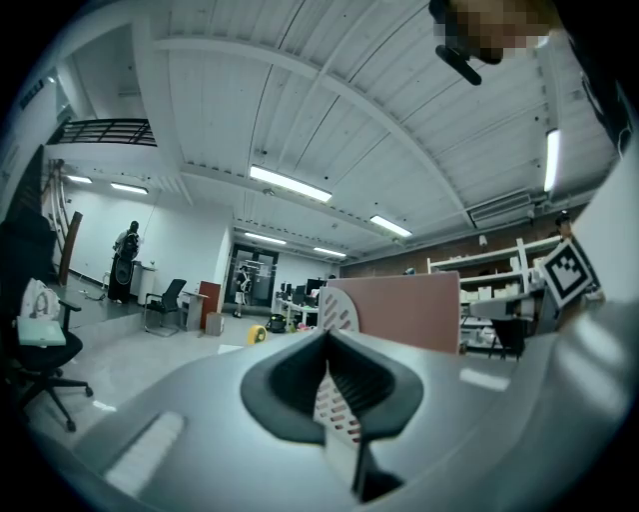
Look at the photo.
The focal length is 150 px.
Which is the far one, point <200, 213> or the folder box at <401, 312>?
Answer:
Point <200, 213>.
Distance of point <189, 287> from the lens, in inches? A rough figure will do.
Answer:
105 inches.
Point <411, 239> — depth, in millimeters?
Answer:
4216 millimeters.
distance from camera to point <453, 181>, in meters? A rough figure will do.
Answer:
1.90 meters.
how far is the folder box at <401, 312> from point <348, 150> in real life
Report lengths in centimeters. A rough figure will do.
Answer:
220 centimeters.
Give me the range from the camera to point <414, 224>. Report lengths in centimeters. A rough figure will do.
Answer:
350 centimeters.
